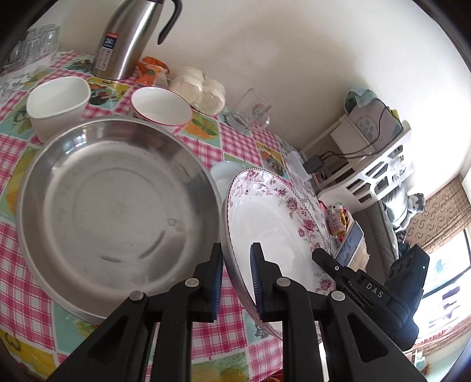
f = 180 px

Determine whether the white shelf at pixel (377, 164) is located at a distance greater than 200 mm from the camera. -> Yes.
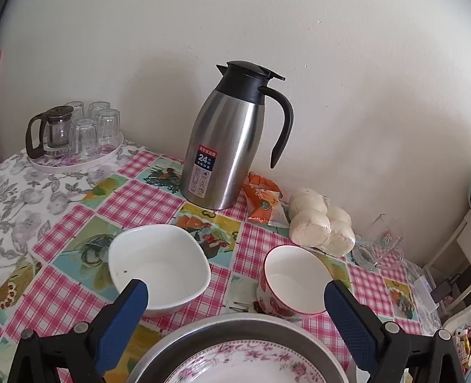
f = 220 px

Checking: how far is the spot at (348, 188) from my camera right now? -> Approximately 518 mm.
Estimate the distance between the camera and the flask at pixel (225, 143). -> Approximately 356 mm.
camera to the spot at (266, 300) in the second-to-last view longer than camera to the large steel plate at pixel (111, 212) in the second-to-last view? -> No.
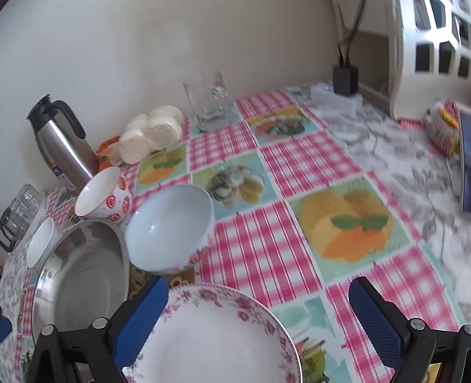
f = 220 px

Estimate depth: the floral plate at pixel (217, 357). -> Approximately 158 mm.
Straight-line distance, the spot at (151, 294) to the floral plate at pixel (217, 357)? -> Approximately 129 mm.
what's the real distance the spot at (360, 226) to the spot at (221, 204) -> Approximately 182 mm.
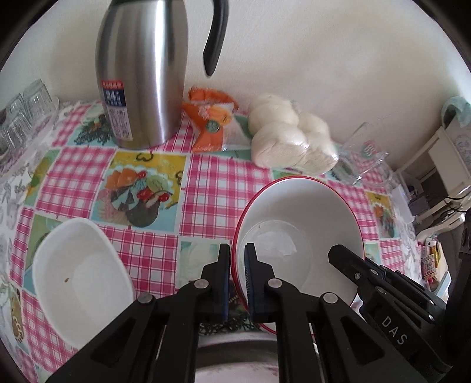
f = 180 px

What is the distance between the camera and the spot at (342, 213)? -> Approximately 138 mm.
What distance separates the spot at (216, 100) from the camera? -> Approximately 272 mm.
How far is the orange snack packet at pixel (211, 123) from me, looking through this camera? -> Approximately 233 mm.
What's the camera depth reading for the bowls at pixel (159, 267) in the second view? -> Approximately 273 mm.
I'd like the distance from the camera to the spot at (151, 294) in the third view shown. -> Approximately 87 mm.
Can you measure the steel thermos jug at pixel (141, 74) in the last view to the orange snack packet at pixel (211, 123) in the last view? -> Approximately 121 mm.
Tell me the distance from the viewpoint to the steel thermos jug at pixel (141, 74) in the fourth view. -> Approximately 142 mm.
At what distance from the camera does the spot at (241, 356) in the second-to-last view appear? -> Approximately 154 mm.
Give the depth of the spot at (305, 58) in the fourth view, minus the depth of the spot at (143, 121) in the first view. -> 48 mm.
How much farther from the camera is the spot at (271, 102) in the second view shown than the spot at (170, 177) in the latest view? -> 236 mm.
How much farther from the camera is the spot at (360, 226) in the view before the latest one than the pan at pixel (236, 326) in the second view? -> 34 mm.
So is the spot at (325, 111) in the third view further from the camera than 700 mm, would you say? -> No.
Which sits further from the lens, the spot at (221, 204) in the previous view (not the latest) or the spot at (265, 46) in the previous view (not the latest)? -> The spot at (265, 46) in the previous view (not the latest).
